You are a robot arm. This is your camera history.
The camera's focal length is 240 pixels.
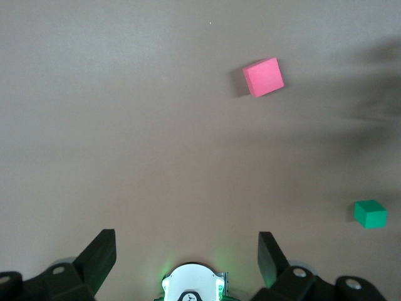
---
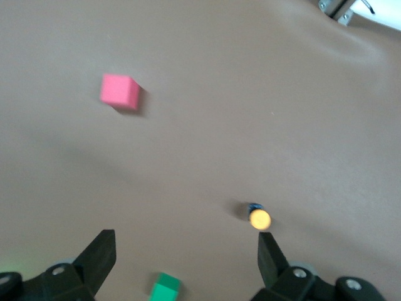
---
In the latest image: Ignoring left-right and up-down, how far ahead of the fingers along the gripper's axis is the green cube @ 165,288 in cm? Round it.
32
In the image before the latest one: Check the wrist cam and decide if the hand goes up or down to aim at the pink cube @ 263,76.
up
